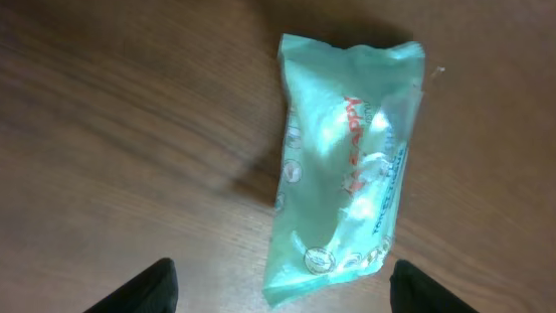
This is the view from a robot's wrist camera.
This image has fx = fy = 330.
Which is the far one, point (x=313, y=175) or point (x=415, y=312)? point (x=313, y=175)
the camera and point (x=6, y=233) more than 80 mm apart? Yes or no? yes
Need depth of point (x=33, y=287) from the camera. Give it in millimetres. approximately 150 mm
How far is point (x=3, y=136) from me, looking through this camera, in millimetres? approximately 127 mm
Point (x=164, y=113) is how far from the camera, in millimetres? approximately 144 mm
